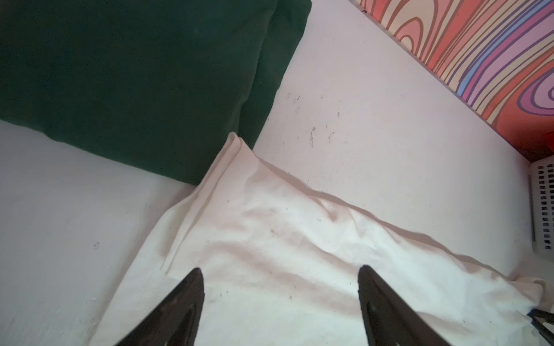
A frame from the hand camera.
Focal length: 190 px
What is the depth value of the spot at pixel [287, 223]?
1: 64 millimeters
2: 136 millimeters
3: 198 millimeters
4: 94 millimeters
3
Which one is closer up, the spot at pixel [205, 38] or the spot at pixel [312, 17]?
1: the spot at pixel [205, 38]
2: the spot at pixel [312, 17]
1
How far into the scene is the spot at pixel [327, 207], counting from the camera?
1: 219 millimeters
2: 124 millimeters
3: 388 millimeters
1
